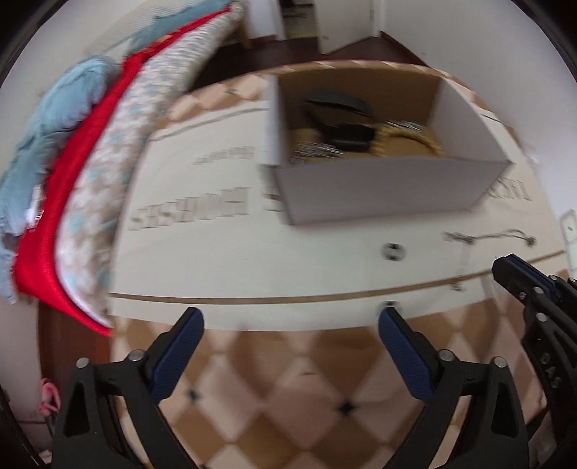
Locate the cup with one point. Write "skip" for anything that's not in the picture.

skip

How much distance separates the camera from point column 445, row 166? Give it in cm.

10.4

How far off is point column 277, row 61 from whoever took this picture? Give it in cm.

113.7

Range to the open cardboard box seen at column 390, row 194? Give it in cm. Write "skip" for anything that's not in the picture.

13.6

